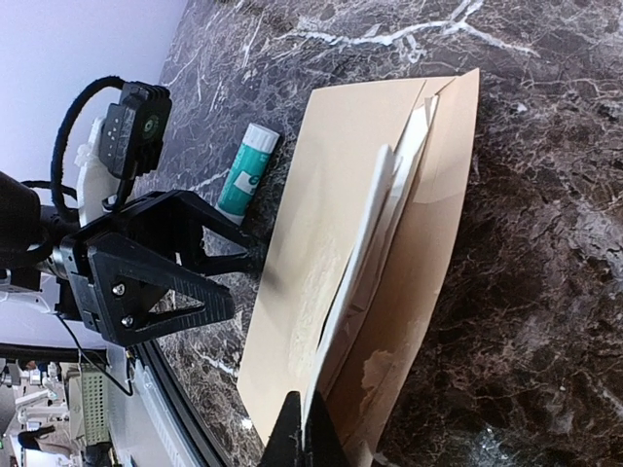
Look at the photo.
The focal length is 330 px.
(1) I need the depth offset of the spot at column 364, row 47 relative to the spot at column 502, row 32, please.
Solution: 67 mm
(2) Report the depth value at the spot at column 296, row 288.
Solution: 185 mm
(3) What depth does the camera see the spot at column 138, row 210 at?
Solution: 193 mm
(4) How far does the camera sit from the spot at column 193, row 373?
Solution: 301 mm
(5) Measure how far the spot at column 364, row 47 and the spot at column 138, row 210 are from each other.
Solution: 173 mm
